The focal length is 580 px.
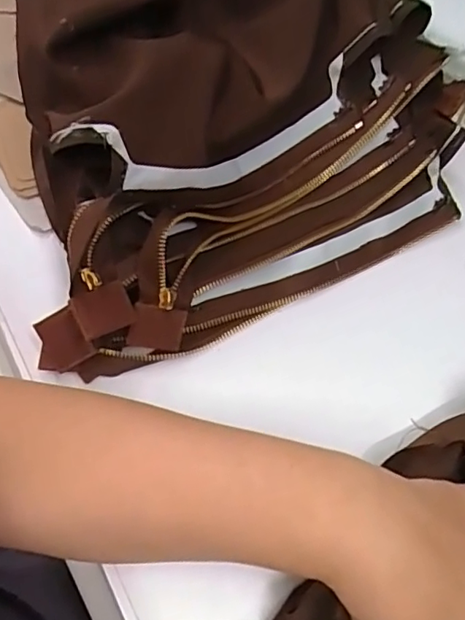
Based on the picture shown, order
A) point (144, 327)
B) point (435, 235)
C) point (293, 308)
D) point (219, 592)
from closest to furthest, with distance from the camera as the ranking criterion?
point (219, 592) → point (144, 327) → point (293, 308) → point (435, 235)

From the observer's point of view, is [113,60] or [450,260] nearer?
[113,60]

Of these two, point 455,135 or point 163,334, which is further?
point 455,135

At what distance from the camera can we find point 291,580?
0.32 m

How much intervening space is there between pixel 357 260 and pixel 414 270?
0.144 ft

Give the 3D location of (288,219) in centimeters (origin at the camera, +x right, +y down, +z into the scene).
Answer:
(4.0, -6.5, 41.6)

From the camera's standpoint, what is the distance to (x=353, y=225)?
41.4 cm

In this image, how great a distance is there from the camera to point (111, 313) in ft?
1.09

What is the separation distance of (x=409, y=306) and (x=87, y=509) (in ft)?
0.85

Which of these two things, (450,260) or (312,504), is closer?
(312,504)

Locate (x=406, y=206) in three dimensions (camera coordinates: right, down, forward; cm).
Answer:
(12.5, -7.5, 42.7)

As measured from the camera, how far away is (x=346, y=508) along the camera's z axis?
0.24 metres

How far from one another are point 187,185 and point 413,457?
8.09 inches

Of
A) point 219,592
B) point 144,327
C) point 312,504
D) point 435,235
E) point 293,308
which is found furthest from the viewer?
point 435,235

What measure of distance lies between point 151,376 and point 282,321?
0.10 meters

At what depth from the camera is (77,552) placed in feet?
0.91

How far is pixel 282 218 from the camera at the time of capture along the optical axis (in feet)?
1.36

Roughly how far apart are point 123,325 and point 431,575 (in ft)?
0.65

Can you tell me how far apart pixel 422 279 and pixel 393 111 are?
123 millimetres

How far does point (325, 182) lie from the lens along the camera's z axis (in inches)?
17.00

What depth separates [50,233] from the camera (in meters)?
0.40

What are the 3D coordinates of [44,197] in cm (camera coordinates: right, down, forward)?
(-13.1, -7.9, 39.3)

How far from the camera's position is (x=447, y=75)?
49.0 cm
